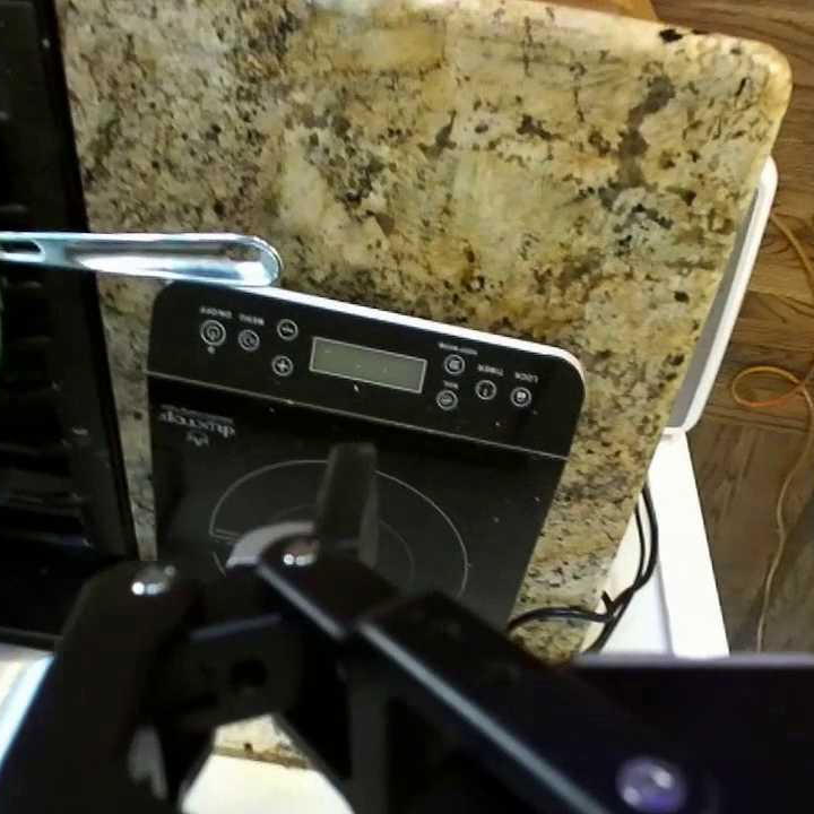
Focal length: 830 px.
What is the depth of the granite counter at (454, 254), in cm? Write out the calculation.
Real size ≈ 43.4 cm
Edges: (73, 112), (695, 345)
Size in the image = √((695 - 73)² + (345 - 112)²) = 664 px
Depth = focal length · real size / size in the image = 830 · 43.4 / 664 = 54.2 cm
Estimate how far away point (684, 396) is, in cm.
109.1
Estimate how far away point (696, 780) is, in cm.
7.0
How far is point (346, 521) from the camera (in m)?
0.13
